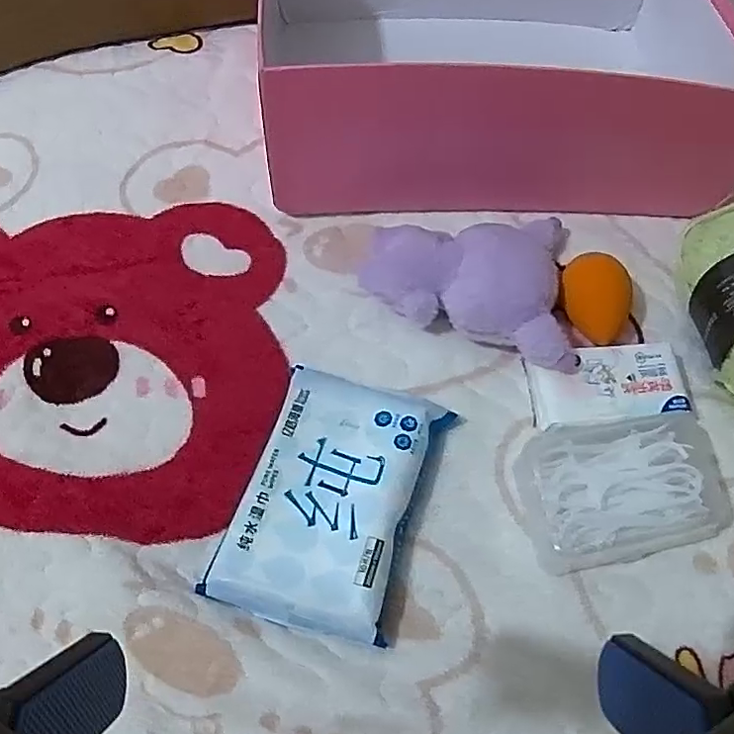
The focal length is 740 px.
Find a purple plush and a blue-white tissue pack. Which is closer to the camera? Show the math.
Purple plush: pixel (493, 280), depth ≈ 35.0 cm
Blue-white tissue pack: pixel (306, 552), depth ≈ 30.9 cm
Depths: 30.9 < 35.0
Closer to the camera: blue-white tissue pack
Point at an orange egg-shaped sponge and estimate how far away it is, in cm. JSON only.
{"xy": [596, 285], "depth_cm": 34.9}
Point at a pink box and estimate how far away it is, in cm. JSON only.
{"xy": [630, 56], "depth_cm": 43.9}
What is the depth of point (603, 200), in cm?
38.6
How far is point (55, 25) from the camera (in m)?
0.432
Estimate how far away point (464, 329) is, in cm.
35.9
